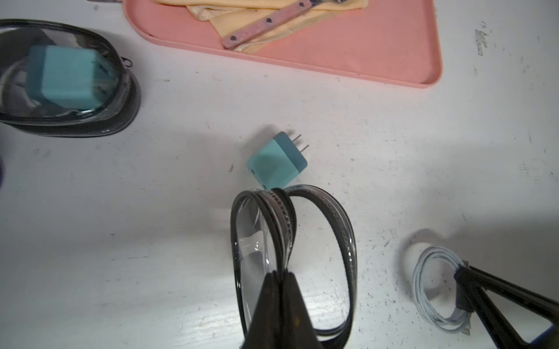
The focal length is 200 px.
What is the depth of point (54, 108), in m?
0.147
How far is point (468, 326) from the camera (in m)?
0.199
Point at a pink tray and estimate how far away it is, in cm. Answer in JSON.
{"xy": [378, 51], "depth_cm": 26.0}
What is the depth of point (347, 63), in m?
0.246
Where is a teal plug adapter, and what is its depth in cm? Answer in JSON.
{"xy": [277, 165], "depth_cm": 18.0}
